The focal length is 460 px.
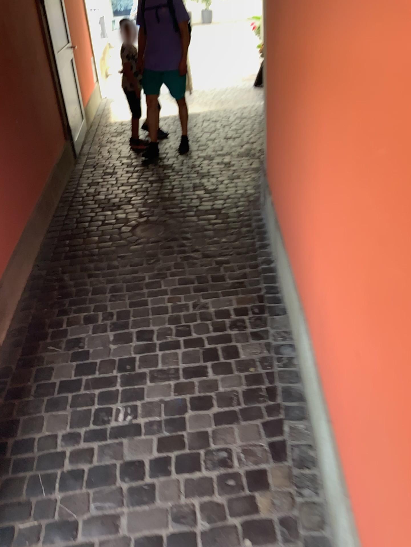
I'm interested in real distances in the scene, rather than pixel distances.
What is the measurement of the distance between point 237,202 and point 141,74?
199cm

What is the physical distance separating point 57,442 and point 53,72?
3648mm

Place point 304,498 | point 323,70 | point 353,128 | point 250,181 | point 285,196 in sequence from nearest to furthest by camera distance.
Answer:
point 353,128, point 323,70, point 304,498, point 285,196, point 250,181

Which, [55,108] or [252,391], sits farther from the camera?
[55,108]

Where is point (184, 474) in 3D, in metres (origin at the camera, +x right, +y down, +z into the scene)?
(-0.07, 0.70, 1.60)

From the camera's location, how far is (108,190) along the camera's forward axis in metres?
4.02

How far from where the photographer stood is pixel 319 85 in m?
1.42

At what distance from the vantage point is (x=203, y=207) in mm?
3586

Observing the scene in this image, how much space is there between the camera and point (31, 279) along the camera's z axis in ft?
9.06

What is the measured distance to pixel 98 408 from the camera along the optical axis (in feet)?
6.15

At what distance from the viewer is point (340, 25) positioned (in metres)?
1.13

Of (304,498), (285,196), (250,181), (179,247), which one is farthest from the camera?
(250,181)

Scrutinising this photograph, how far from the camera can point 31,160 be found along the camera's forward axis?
3.19m

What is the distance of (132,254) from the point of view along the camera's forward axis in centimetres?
297

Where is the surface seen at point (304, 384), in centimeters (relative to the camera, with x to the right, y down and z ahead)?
(40, 45, 186)

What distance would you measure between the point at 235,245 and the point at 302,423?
57.7 inches

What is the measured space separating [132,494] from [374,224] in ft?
3.94

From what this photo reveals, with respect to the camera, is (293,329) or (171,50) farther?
(171,50)

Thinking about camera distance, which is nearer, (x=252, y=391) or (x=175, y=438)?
(x=175, y=438)

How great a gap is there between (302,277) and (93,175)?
9.95ft

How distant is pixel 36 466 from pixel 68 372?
48cm

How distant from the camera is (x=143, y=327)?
91.4 inches

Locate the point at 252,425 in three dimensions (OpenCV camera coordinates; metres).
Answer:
(0.18, 0.58, 1.76)
